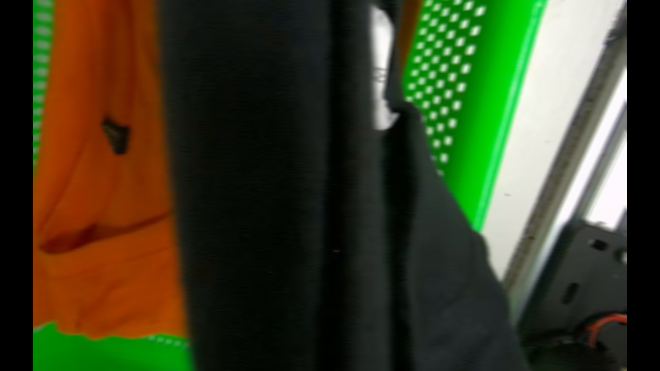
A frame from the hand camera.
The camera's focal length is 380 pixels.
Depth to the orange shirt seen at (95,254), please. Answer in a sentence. From the viewpoint of this photo, the orange shirt seen at (95,254) is 235 mm away.
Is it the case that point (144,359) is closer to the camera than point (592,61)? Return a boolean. False
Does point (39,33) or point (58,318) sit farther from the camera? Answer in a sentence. Out of point (39,33) and point (58,318), the one further from the camera is point (58,318).
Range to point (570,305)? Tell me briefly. Measured from the camera, point (570,305) is 252 mm away.
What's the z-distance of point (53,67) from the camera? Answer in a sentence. From the viewpoint of this photo, point (53,67) is 216 mm away.
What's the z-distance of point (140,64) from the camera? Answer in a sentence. Relative to the camera, point (140,64) sits at a depth of 221 mm.
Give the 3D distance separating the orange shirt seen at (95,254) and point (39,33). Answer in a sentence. The estimated distance from point (39,33) to the orange shirt seen at (95,254) is 123 mm.
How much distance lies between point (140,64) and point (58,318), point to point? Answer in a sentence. Measured in 3D, the distance from point (140,64) to point (58,318) is 158 mm.
